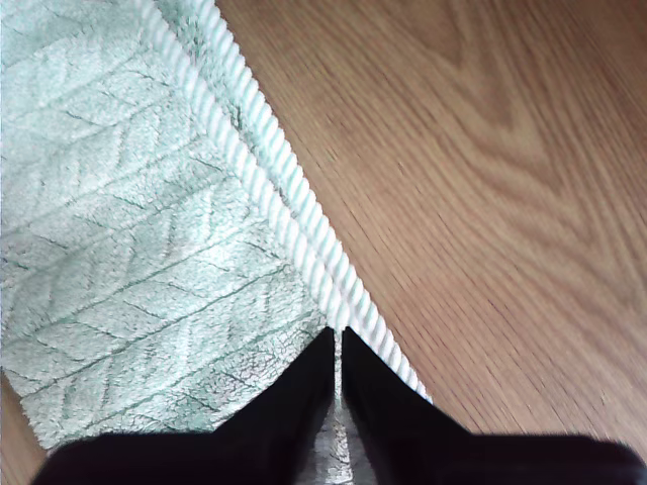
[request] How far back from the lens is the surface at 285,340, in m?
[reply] 0.185 m
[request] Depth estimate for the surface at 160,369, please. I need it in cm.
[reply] 18.3 cm
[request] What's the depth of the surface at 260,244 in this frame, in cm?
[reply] 18.7 cm
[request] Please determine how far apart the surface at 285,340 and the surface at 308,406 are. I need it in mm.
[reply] 100 mm
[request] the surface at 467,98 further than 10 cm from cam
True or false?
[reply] true
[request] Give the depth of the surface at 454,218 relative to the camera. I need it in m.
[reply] 0.196 m
